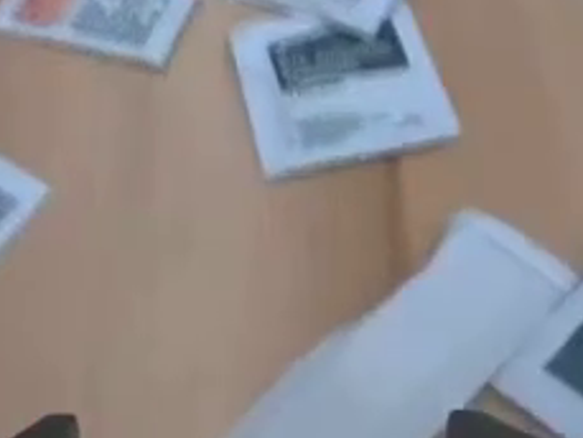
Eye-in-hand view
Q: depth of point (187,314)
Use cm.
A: About 20.1 cm from the camera.
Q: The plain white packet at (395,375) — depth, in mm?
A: 188 mm from the camera.
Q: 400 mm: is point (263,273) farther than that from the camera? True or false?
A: false
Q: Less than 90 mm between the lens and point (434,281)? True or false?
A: false
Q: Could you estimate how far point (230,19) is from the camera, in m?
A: Point (230,19) sits about 0.255 m away.
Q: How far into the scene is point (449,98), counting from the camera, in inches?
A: Looks like 9.2 in.
